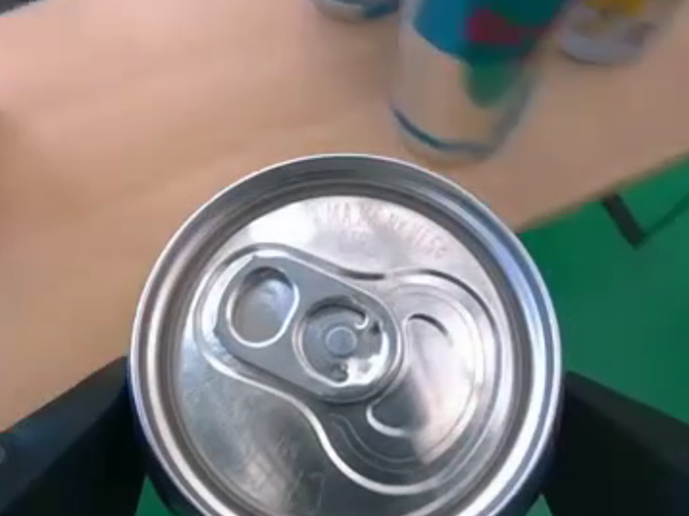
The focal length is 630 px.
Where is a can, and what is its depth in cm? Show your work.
Position in the image: (345, 351)
Opposite edges: (132, 351), (558, 401)
Apparent span = sqrt((558 - 132)^2 + (401 - 351)^2) = 429 px
Real span ≈ 5.7 cm
Distance = focal length * real span / apparent span = 630 * 5.7 / 429 = 8.4 cm
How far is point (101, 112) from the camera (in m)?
0.27
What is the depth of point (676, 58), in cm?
26.0
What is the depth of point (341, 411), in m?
0.08
